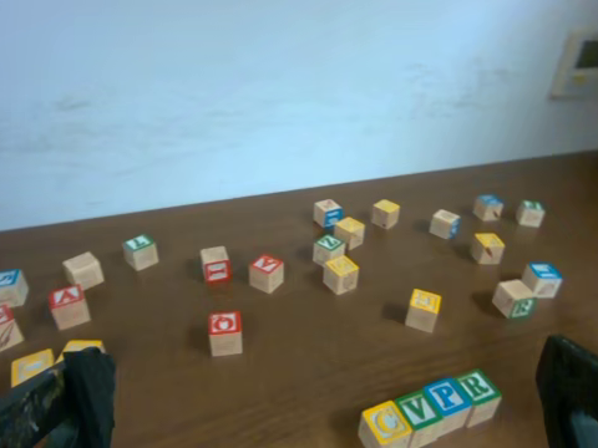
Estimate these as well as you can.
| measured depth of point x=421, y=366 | 40.0 cm |
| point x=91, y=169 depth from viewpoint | 58.4 cm |
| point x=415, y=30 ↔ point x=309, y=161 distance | 27.1 cm |
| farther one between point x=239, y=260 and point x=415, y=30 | point x=415, y=30 |
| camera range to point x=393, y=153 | 75.5 cm |
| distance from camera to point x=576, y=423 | 7.7 cm |
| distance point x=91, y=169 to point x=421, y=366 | 50.7 cm |
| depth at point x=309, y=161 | 70.0 cm |
